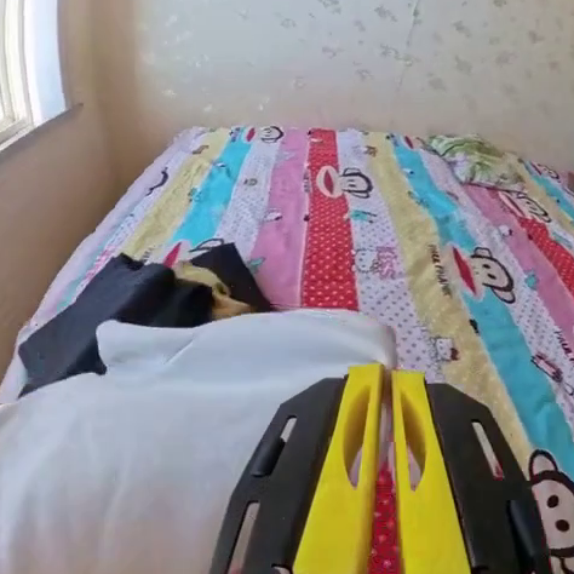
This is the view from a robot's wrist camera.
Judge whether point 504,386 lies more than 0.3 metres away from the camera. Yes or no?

yes

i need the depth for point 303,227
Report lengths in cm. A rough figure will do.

91 centimetres

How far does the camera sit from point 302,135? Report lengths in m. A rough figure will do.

1.49 metres

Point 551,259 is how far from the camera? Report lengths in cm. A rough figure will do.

83 centimetres

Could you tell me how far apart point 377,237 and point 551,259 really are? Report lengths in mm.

554 millimetres

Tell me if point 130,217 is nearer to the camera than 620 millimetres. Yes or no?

no

